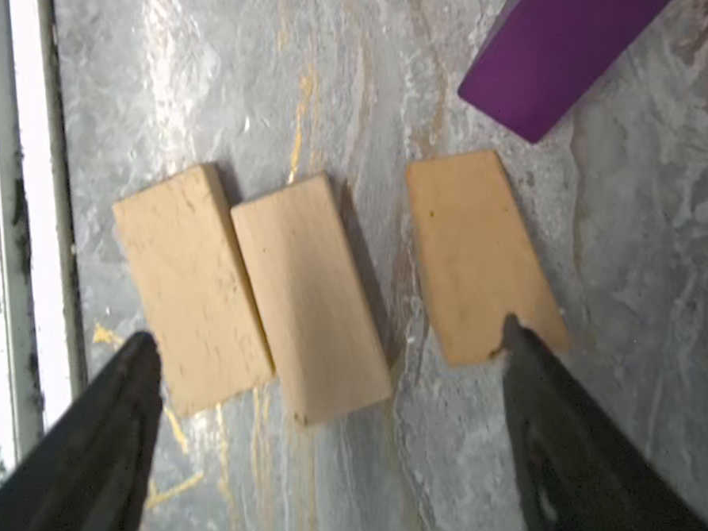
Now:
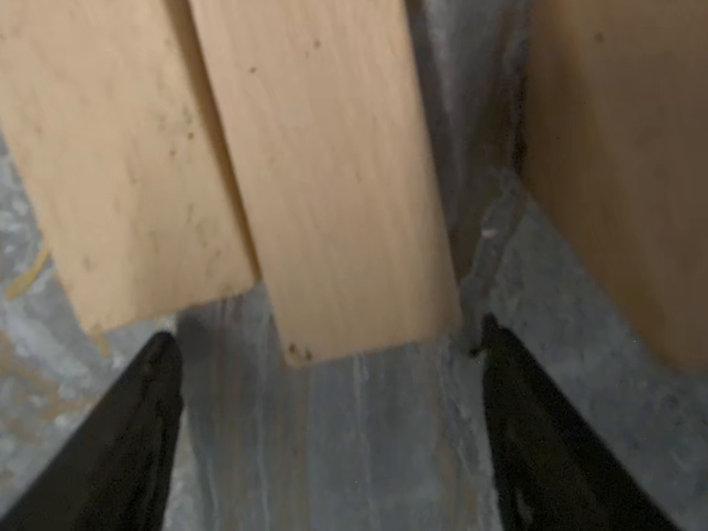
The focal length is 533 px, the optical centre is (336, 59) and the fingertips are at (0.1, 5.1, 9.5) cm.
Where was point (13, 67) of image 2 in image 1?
[148, 262]
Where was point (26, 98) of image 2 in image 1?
[153, 277]
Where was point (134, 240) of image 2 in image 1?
[207, 353]
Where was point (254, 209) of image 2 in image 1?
[269, 328]
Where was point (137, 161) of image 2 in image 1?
[208, 306]
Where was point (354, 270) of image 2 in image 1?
[324, 359]
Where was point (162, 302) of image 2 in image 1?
[222, 392]
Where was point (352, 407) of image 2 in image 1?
[344, 480]
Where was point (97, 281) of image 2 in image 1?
[187, 381]
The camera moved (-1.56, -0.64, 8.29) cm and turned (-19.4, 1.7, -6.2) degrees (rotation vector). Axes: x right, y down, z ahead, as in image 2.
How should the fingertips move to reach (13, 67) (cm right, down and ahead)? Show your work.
Same point in image 1: (148, 262)
Lens distortion: small
Corrected for the turn = (148, 262) rotated by (19.4, -1.7, 6.2) degrees = (131, 53)
Parallax in x = 131 - 13 = 118 px
Pixels from centre = 131 - 336 = -205 px
Depth = (focal length * move right - pixels from centre * move ahead) / parallax = (533 * (-1.56) - (-205) * 8.29) / 118 = (-831.48 - (-1699.45)) / 118 = 867.97 / 118 = 7.4 cm
Right of the camera = (x - centre x) * depth / focal length = (13 - 336) * 7.4 / 533 = -4.5 cm
Down from the camera = (y - centre y) * depth / focal length = (67 - 59) * 7.4 / 533 = 0.1 cm
From the fingertips = (right, down, depth) - fingertips = (-4.5, 0.1, 7.4) - (0.1, 5.1, 9.5) = (-4.6, -5.0, -2.1) cm
Between the fingers? no
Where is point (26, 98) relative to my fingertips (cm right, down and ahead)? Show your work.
Same point in image 1: (153, 277)
Lens distortion: small
Corrected for the turn = (153, 277) rotated by (19.4, -1.7, 6.2) degrees = (136, 67)
Parallax in x = 136 - 26 = 110 px
Pixels from centre = 136 - 336 = -200 px
Depth = (focal length * move right - pixels from centre * move ahead) / parallax = (533 * (-1.56) - (-200) * 8.29) / 110 = (-831.48 - (-1658)) / 110 = 826.52 / 110 = 7.5 cm
Right of the camera = (x - centre x) * depth / focal length = (26 - 336) * 7.5 / 533 = -4.4 cm
Down from the camera = (y - centre y) * depth / focal length = (98 - 59) * 7.5 / 533 = 0.5 cm
From the fingertips = (right, down, depth) - fingertips = (-4.4, 0.5, 7.5) - (0.1, 5.1, 9.5) = (-4.5, -4.6, -2.0) cm
Between the fingers? no
